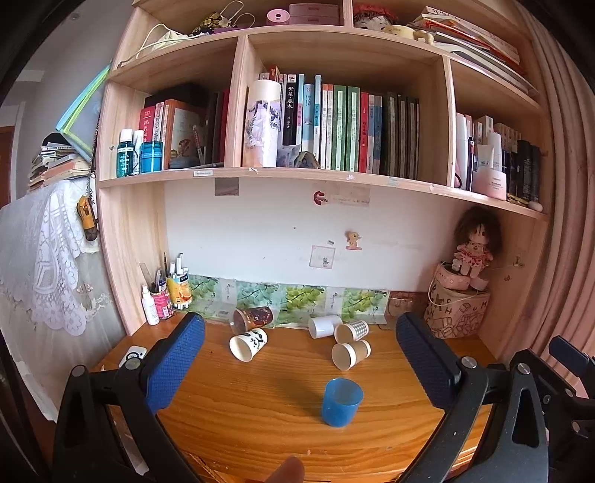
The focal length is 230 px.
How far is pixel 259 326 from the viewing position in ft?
2.072

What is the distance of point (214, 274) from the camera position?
76.6cm

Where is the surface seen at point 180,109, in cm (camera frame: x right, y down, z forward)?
(-33.3, -39.5, 49.6)

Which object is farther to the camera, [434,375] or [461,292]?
[461,292]

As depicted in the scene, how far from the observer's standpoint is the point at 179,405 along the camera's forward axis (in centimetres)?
35.7

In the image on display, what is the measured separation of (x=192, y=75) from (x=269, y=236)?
539 mm

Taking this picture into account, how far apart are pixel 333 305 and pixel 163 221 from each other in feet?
2.186

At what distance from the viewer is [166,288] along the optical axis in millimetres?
647

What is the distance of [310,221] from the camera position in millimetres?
683

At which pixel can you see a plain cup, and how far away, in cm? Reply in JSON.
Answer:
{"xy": [324, 326], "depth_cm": 62.4}

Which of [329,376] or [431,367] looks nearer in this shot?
[431,367]

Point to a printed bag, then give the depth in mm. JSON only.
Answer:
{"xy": [456, 314], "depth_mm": 571}

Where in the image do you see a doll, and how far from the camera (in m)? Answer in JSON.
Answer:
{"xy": [473, 247], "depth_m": 0.566}

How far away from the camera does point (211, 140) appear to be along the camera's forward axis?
493 millimetres

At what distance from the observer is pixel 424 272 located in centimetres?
69.4

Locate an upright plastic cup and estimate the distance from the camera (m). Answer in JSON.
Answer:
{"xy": [341, 402], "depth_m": 0.329}

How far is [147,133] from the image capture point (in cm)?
48.8

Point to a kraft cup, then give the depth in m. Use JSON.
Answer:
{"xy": [350, 355], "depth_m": 0.488}

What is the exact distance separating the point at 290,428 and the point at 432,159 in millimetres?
612

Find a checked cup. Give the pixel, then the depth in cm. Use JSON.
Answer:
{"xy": [350, 331], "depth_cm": 57.9}

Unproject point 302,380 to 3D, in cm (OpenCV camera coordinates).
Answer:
(1.1, 31.4, 48.0)

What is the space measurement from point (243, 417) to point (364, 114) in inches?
27.75

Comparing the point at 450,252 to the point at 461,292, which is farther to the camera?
the point at 450,252
